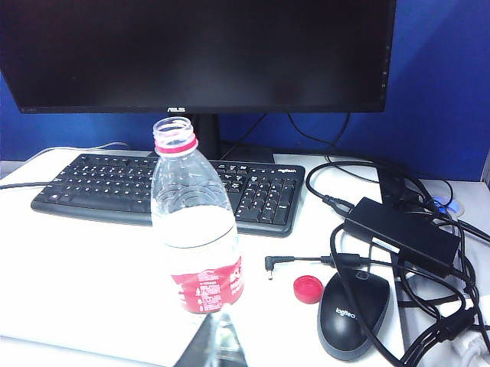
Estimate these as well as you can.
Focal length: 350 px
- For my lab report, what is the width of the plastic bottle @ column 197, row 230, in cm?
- 6.8 cm.
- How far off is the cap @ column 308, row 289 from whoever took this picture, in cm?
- 39.3 cm.
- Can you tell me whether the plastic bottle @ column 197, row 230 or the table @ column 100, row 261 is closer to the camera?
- The plastic bottle.
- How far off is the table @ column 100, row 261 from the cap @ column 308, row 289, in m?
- 0.282 m.
